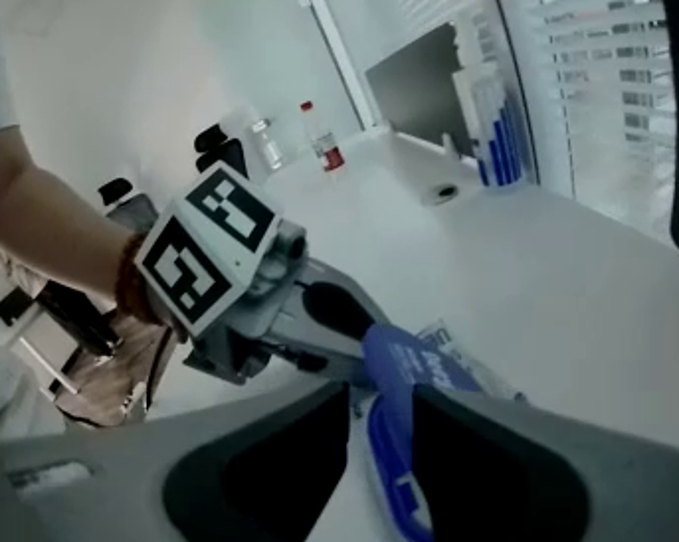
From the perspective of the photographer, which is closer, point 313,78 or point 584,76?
point 584,76

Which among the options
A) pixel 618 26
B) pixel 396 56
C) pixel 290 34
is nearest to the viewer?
pixel 618 26

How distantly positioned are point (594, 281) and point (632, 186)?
11.3 cm

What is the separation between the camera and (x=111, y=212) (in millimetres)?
1914

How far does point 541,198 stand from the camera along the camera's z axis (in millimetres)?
324

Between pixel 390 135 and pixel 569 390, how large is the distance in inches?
38.83

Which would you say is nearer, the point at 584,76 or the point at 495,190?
the point at 584,76

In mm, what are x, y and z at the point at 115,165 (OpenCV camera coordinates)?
(-2019, -871, 2298)

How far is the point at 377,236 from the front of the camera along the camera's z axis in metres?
0.44

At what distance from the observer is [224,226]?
168 mm

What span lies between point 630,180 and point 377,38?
2.630 ft

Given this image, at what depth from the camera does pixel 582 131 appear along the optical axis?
0.789 ft

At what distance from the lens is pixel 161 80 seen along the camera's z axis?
1925 mm

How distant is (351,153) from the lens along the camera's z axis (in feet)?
3.21

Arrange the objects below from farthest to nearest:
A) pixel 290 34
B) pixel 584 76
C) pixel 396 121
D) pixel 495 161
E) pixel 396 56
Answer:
1. pixel 290 34
2. pixel 396 121
3. pixel 396 56
4. pixel 495 161
5. pixel 584 76

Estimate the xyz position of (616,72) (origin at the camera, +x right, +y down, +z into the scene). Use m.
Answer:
(0.242, -0.172, 0.161)

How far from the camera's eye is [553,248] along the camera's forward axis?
25.4cm

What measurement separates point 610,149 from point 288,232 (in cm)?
32.1

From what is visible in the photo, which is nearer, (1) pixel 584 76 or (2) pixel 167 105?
(1) pixel 584 76

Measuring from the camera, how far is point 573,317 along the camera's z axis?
0.19 metres

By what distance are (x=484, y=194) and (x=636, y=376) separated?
0.32 m

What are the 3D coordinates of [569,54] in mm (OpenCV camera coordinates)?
(230, -219, 202)

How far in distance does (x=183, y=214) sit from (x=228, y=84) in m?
2.38
